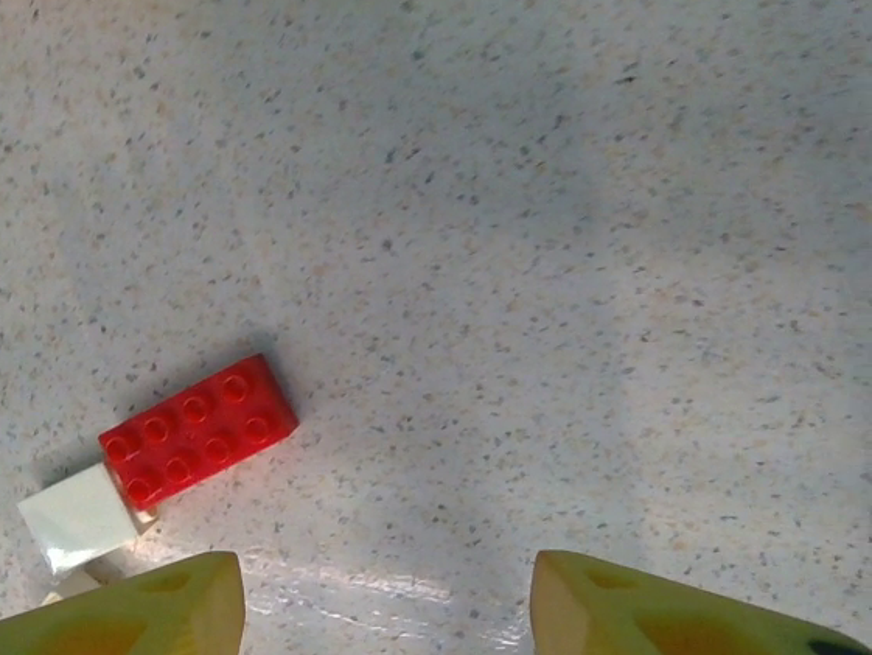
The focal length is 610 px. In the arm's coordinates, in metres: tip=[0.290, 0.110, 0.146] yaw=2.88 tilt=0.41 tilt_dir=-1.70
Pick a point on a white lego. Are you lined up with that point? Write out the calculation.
White lego: at (80, 520)
Going straight down, the gripper lands at: (403, 428)
Gap right in the picture ≈ -0.120 m
Gap up in the picture ≈ -0.033 m
Picture right, in the arm's axes = (cos(yaw), sin(yaw)) = (cos(2.88), sin(2.88)) = (-0.966, 0.259)
Picture up, in the arm's axes = (-sin(yaw), cos(yaw)) = (-0.259, -0.966)
Move = gap right · picture right + gap up · picture up = -0.120 · (-0.966, 0.259) + (-0.033) · (-0.259, -0.966) = (0.124, 0.001) m
Target = tip + move = (0.290, 0.110) + (0.124, 0.001) = (0.414, 0.111) m
Distance to move = √(0.124² + 0.001²) = 0.124 m
Lined up (within 0.02 m)? 0.124 ≥ 0.02, so no
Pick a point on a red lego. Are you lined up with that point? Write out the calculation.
Red lego: at (235, 413)
Going straight down, the gripper lands at: (403, 428)
Gap right in the picture ≈ -0.059 m
Gap up in the picture ≈ 0.008 m
Picture right, in the arm's axes = (cos(yaw), sin(yaw)) = (cos(2.88), sin(2.88)) = (-0.966, 0.259)
Picture up, in the arm's axes = (-sin(yaw), cos(yaw)) = (-0.259, -0.966)
Move = gap right · picture right + gap up · picture up = -0.059 · (-0.966, 0.259) + 0.008 · (-0.259, -0.966) = (0.055, -0.023) m
Target = tip + move = (0.290, 0.110) + (0.055, -0.023) = (0.345, 0.087) m
Distance to move = √(0.055² + (-0.023)²) = 0.060 m
Lined up (within 0.02 m)? 0.060 ≥ 0.02, so no
